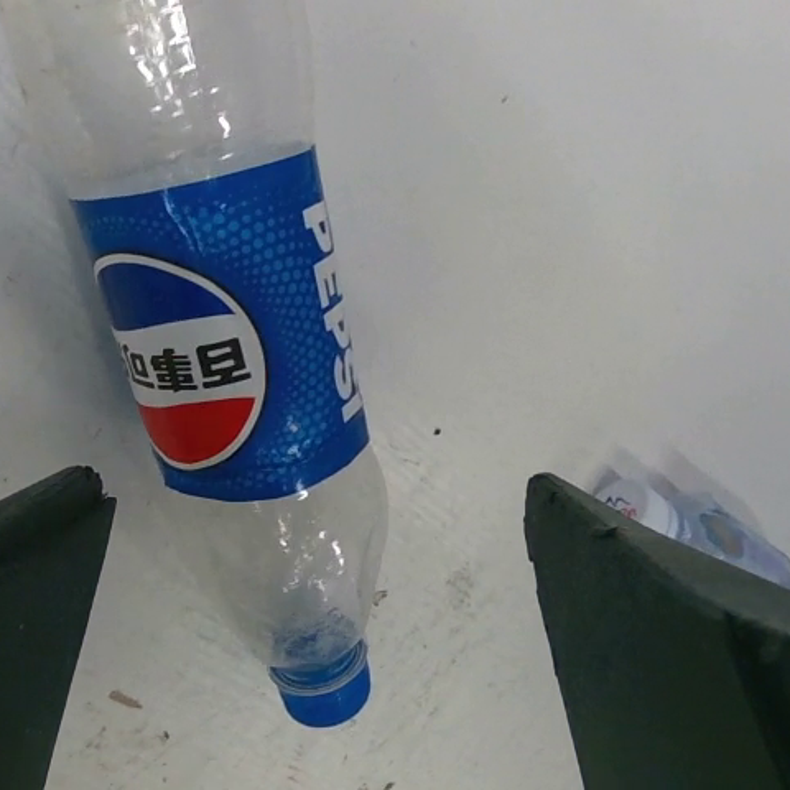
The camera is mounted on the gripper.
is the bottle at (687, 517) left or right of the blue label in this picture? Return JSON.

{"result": "right"}

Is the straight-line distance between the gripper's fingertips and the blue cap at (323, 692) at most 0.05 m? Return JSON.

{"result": false}

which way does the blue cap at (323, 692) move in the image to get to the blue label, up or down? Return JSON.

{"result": "up"}

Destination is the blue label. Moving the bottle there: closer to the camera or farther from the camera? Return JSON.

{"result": "closer"}

